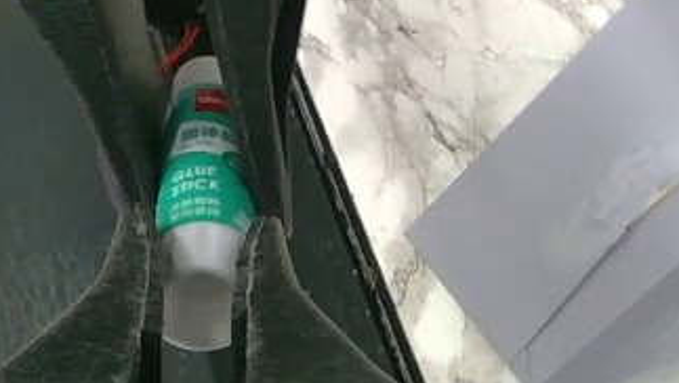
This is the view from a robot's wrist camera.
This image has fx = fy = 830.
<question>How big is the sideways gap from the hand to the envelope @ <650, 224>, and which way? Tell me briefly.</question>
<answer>Just about 7.9 inches right.</answer>
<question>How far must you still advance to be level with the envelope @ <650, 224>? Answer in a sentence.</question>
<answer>That'd be 5.5 inches.</answer>
